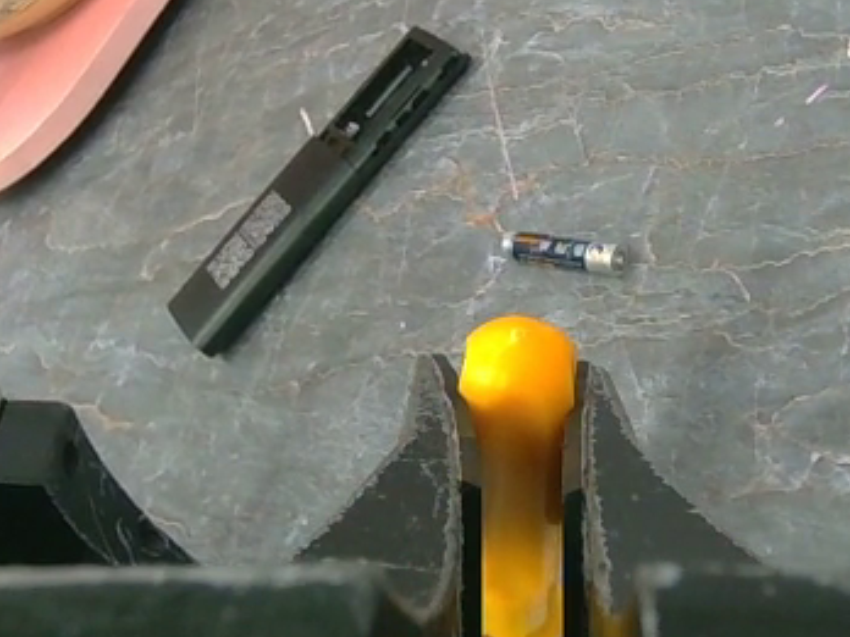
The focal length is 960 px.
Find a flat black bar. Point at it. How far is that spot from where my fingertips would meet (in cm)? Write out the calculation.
Where the fingertips would meet: at (526, 392), depth ≈ 14.9 cm
Flat black bar: at (321, 189), depth ≈ 35.9 cm
Ahead = object depth − fingertip depth = 35.9 − 14.9 = 21.0 cm
Right of the fingertips ≈ -8.0 cm
Down from the fingertips ≈ -5.0 cm
Total distance = √(ahead² + right² + down²) = √(21.0² + (-8.0)² + (-5.0)²) = 23.0 cm
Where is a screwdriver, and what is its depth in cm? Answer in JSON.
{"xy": [516, 543], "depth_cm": 13.4}
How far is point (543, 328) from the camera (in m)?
0.127
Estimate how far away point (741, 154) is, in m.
0.281
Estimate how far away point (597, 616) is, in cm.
7.9
